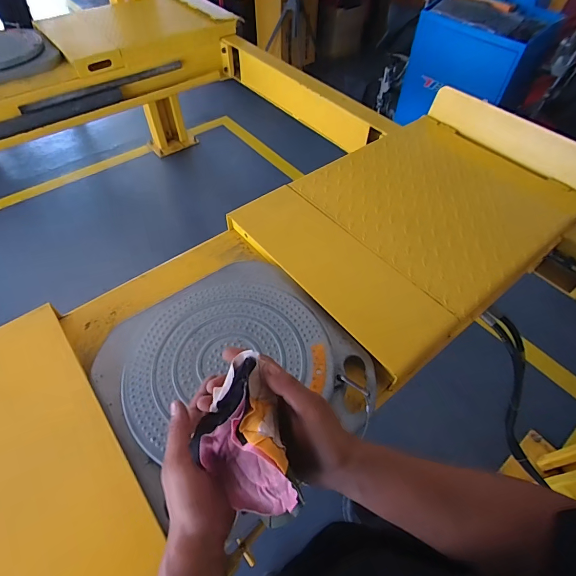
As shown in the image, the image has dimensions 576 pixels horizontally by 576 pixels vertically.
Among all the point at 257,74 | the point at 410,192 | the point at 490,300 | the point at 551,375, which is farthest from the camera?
the point at 551,375

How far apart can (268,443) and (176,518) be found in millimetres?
130

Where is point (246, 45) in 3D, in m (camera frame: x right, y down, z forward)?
(-0.168, -0.975, 1.418)

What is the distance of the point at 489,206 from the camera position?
80.2 cm

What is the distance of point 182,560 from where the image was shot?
0.324 metres

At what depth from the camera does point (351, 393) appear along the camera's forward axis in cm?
59.0

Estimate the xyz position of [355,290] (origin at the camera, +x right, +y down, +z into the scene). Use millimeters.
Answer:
(140, 5, 734)

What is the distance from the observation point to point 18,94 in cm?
120.5

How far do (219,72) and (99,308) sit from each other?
127.0cm

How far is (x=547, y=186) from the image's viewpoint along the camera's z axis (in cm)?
83.4

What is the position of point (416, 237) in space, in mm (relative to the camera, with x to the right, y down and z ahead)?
(269, -106, 740)

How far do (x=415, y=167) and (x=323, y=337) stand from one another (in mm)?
544

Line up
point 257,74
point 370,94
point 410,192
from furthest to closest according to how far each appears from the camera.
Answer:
point 370,94 > point 257,74 > point 410,192

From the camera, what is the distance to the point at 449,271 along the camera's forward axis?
27.30 inches

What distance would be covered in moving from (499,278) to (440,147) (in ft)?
1.512

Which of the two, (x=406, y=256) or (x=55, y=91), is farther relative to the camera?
(x=55, y=91)

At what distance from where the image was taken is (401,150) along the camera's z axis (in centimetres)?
93.9

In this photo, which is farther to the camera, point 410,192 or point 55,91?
point 55,91

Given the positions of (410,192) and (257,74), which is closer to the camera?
(410,192)

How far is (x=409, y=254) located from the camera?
715 mm

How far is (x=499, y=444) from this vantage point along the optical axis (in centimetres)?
141.9

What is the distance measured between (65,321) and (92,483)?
0.315 meters

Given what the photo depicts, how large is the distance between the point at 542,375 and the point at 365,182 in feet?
4.715
